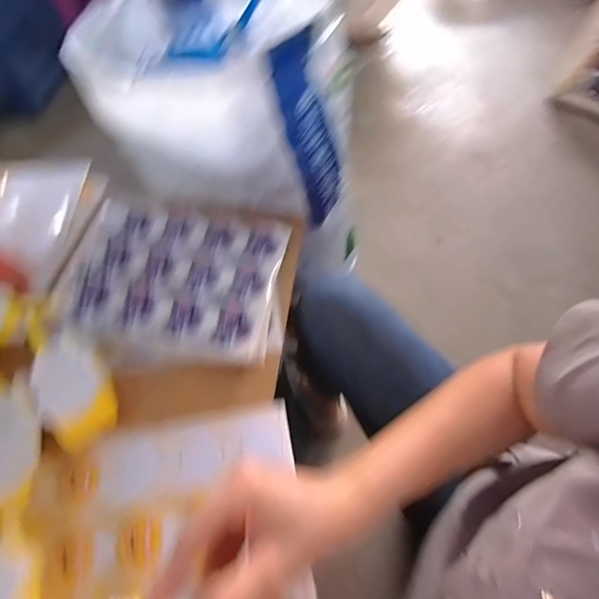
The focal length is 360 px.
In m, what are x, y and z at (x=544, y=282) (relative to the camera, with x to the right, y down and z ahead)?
(0.635, -0.048, 0.936)

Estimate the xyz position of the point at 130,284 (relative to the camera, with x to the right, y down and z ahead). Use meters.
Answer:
(-0.210, -0.020, 0.444)

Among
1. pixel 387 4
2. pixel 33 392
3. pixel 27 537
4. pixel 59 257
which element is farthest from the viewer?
pixel 387 4

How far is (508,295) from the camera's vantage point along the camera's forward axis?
38.08 inches

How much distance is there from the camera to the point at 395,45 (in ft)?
5.113

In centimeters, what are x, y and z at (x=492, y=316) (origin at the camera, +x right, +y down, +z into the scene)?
(52.0, 4.1, 97.5)

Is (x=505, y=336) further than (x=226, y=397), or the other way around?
(x=505, y=336)

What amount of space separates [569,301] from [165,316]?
3.141 ft

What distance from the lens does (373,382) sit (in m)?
0.426

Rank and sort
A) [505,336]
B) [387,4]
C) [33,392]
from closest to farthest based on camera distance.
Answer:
[33,392], [505,336], [387,4]

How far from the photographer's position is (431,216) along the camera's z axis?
114.4 centimetres

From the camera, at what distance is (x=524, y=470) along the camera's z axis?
335 mm

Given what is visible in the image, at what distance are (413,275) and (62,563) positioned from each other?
0.939 meters

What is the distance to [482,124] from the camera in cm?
125.1

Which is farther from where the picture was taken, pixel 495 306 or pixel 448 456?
pixel 495 306

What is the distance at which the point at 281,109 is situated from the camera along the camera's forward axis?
0.378m

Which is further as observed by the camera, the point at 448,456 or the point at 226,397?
the point at 226,397

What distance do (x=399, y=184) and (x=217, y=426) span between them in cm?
100.7

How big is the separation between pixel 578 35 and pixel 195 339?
189.2 cm

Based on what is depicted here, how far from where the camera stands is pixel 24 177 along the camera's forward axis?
55.6 centimetres

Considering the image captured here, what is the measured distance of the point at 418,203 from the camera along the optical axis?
115.0 centimetres

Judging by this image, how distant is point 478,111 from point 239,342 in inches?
51.35

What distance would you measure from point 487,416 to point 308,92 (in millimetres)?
378
